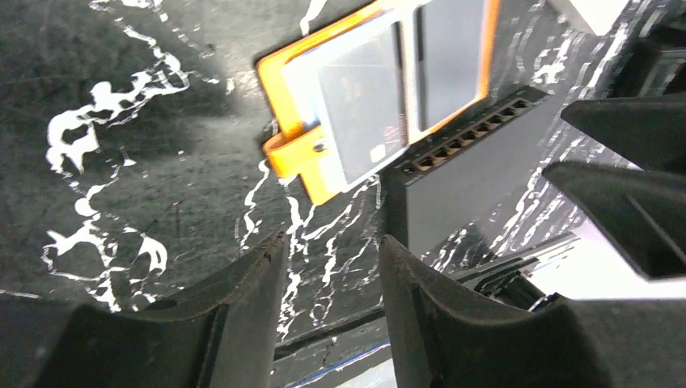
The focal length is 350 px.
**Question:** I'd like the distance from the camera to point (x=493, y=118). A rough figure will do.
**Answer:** It's roughly 11 in from the lens.

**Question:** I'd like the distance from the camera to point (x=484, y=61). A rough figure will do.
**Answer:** It's roughly 10 in from the lens.

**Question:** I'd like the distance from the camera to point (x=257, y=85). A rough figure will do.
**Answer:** It's roughly 7 in from the lens.

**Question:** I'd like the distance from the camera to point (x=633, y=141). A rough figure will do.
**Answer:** It's roughly 8 in from the lens.

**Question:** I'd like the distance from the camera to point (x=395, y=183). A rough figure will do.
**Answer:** It's roughly 10 in from the lens.

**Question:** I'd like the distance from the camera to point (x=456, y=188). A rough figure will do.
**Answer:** It's roughly 11 in from the lens.

